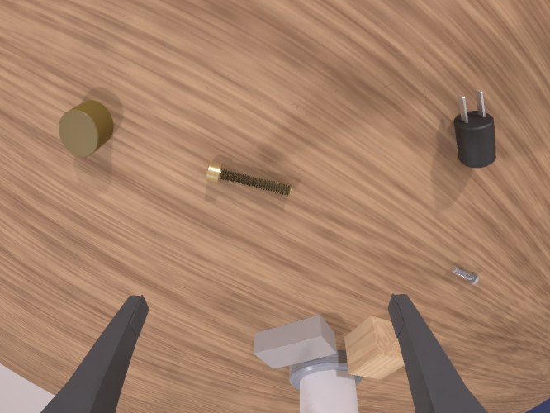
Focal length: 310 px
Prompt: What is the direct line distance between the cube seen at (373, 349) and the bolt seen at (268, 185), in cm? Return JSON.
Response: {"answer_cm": 17.9}

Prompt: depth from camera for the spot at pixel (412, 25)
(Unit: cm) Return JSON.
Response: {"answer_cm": 13.7}

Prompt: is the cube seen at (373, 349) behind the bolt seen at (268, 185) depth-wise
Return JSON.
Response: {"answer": true}

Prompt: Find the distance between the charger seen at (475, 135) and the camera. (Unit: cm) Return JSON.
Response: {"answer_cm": 14.6}

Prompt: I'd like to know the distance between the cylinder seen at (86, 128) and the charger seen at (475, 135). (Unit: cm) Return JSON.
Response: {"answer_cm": 22.6}

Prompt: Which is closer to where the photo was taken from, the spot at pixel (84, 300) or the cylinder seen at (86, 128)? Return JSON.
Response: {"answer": "cylinder seen at (86, 128)"}

